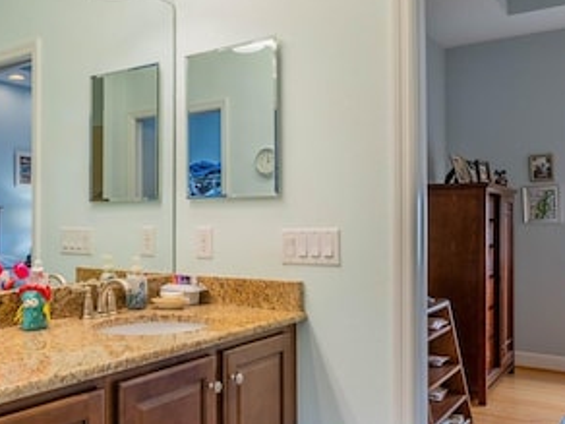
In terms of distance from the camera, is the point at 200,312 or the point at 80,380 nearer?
the point at 80,380

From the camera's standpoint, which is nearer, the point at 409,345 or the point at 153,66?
the point at 409,345

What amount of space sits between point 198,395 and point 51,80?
1197 millimetres

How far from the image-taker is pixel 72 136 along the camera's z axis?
6.76 ft

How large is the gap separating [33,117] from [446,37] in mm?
4261

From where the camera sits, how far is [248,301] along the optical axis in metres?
2.15

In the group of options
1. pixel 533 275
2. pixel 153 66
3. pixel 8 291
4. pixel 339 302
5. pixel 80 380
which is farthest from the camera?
pixel 533 275

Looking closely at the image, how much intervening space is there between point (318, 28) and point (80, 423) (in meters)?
1.47

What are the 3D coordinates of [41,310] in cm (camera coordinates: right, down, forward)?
(-71, 29, 164)

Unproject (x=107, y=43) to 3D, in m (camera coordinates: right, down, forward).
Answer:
(-0.68, -0.65, 2.18)

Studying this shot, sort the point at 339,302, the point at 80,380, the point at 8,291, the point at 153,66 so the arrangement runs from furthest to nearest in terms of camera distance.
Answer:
the point at 153,66 → the point at 339,302 → the point at 8,291 → the point at 80,380

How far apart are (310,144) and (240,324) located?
0.67 meters

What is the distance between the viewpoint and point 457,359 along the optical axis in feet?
11.7

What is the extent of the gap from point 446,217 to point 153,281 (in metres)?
2.57

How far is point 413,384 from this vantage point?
1883mm

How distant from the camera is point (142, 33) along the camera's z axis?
2.28 m

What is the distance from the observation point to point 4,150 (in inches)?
71.3

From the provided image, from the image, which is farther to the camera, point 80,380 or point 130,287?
point 130,287

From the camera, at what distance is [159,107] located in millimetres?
2373

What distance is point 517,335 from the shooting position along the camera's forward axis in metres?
5.35

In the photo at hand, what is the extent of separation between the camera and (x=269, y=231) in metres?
2.13

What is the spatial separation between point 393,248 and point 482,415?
8.32 ft

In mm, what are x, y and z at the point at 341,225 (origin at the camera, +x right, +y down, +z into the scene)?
(183, 46, 1992)
